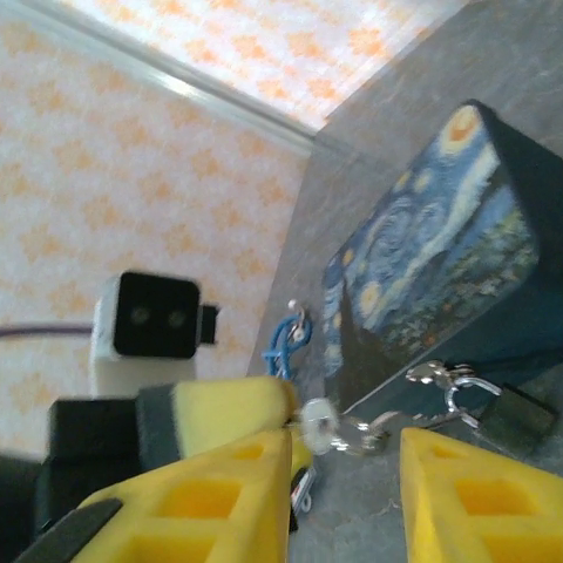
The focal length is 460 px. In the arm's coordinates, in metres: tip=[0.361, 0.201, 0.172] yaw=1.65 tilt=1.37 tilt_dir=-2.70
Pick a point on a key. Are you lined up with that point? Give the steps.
Key: at (316, 418)
Where the gripper would land if lowered vertically: right of the image
Gap right in the image ≈ -0.039 m
Gap up in the image ≈ 0.024 m
Image right, in the arm's axes = (cos(yaw), sin(yaw)) = (cos(1.65), sin(1.65)) = (-0.079, 0.997)
Image up, in the arm's axes = (-sin(yaw), cos(yaw)) = (-0.997, -0.079)
Move = gap right × image right + gap up × image up = -0.039 × (-0.079, 0.997) + 0.024 × (-0.997, -0.079) = (-0.021, -0.041) m
New position = tip + move = (0.361, 0.201) + (-0.021, -0.041) = (0.340, 0.160) m
Distance to move = √((-0.021)² + (-0.041)²) = 0.046 m
Lined up (within 0.02 m)? 0.046 ≥ 0.02, so no
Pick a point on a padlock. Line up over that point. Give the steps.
Padlock: at (514, 421)
Where the gripper would land if lowered vertically: right of the image
Gap right in the image ≈ -0.067 m
Gap up in the image ≈ 0.059 m
Image right, in the arm's axes = (cos(yaw), sin(yaw)) = (cos(1.65), sin(1.65)) = (-0.079, 0.997)
Image up, in the arm's axes = (-sin(yaw), cos(yaw)) = (-0.997, -0.079)
Move = gap right × image right + gap up × image up = -0.067 × (-0.079, 0.997) + 0.059 × (-0.997, -0.079) = (-0.054, -0.071) m
New position = tip + move = (0.361, 0.201) + (-0.054, -0.071) = (0.307, 0.130) m
Distance to move = √((-0.054)² + (-0.071)²) = 0.089 m
Lined up before the move (within 0.02 m)? 0.089 ≥ 0.02, so no
